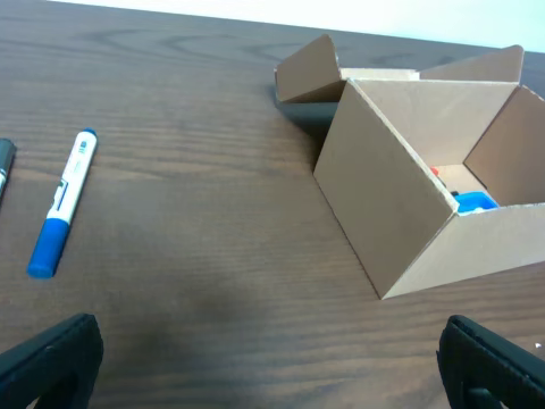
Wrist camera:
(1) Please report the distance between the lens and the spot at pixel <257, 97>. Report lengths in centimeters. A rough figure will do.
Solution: Estimated at 43 centimeters.
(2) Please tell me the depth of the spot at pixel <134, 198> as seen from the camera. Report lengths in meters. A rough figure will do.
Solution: I'd estimate 0.29 meters.
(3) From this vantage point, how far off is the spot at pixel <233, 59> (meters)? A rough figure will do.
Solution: Approximately 0.48 meters.
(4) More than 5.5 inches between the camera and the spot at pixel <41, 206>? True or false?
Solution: True
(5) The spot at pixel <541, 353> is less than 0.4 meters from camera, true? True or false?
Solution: True
